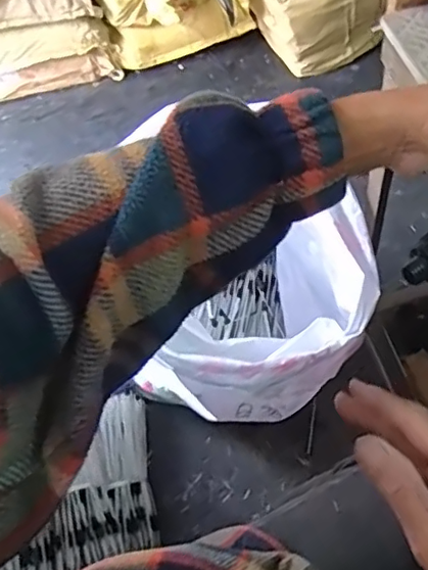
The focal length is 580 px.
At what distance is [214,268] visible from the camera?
0.986ft

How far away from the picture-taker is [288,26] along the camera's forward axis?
1471 mm

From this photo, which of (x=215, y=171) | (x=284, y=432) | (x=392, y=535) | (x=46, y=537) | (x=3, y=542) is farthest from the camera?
(x=284, y=432)

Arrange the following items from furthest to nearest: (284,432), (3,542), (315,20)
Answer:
(315,20), (284,432), (3,542)

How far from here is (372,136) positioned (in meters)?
0.285

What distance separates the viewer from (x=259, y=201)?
0.282 metres

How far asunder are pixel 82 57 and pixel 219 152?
1.549 m

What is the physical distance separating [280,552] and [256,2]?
4.644 ft

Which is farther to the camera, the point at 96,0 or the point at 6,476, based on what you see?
the point at 96,0

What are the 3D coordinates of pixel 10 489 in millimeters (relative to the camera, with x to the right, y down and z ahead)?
(-100, 101, 324)

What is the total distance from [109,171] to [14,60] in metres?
1.533

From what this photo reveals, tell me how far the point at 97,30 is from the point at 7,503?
5.006 feet

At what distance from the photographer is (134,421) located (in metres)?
1.173

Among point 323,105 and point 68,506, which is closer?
point 323,105

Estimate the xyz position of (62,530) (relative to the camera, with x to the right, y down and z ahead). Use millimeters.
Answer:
(-221, 362, 963)

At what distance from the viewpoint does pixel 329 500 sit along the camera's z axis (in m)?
0.559

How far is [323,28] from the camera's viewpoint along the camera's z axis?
1.479 m

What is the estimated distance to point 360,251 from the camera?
75.0 centimetres

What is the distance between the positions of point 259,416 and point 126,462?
0.250 metres

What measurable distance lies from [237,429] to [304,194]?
94.8cm

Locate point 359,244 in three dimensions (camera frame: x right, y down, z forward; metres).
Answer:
(0.193, -0.054, 0.752)

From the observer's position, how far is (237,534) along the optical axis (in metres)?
0.539

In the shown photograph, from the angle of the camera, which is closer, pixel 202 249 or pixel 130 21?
pixel 202 249
